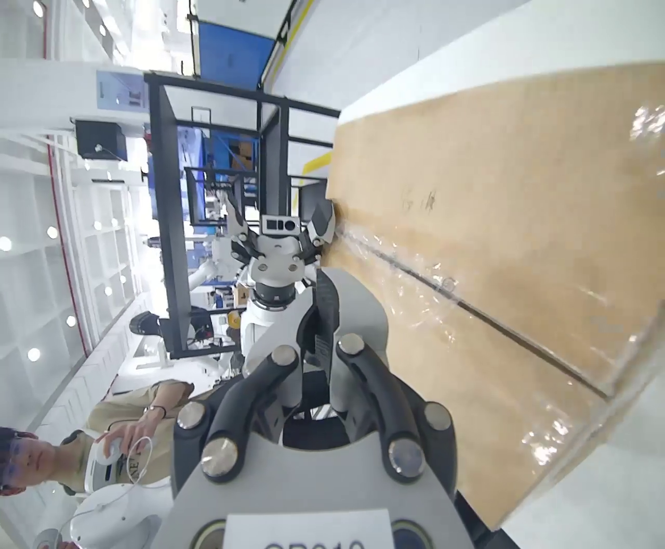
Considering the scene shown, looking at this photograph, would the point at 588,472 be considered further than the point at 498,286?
Yes

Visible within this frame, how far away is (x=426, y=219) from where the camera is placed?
18.2cm

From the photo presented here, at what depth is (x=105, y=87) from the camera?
2.542 metres

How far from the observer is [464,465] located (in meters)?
0.153

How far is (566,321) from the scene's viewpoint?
4.21 inches

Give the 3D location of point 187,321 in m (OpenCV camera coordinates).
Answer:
(-0.475, 0.174, 0.838)

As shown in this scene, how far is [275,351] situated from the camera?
81mm

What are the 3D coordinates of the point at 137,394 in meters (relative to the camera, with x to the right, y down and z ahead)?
(-0.600, 0.391, 0.763)

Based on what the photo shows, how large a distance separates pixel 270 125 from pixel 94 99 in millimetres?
3246

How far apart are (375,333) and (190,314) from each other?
968 mm

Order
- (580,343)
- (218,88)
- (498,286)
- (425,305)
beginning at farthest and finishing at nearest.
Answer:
(218,88) → (425,305) → (498,286) → (580,343)

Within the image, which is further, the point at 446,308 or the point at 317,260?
the point at 317,260

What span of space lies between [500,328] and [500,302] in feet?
0.046

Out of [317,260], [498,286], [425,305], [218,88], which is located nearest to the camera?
[498,286]

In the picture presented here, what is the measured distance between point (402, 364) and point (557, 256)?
135 millimetres

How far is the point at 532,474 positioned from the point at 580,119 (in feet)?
0.559

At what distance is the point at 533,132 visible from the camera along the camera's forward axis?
4.56 inches

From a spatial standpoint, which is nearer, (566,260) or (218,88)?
(566,260)

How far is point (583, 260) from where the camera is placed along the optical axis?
0.101 m

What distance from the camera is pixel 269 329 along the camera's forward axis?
3.71 inches

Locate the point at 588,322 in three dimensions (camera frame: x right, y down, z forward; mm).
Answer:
(110, 22, 99)

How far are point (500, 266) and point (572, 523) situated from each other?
1.003 feet

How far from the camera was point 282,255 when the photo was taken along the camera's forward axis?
0.326 meters
